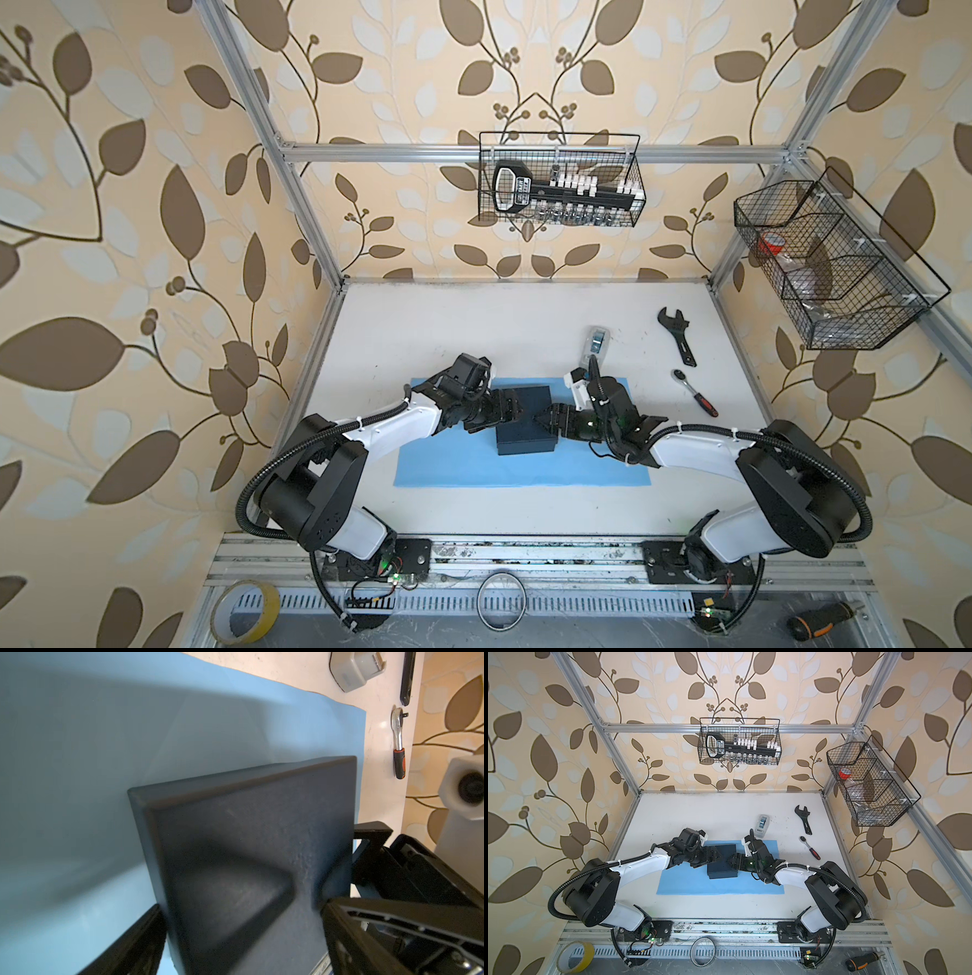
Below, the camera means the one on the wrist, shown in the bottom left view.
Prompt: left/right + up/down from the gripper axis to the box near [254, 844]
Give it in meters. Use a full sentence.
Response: The end effector points straight at the box near [254, 844] after shifting 0.004 m right and 0.038 m up.

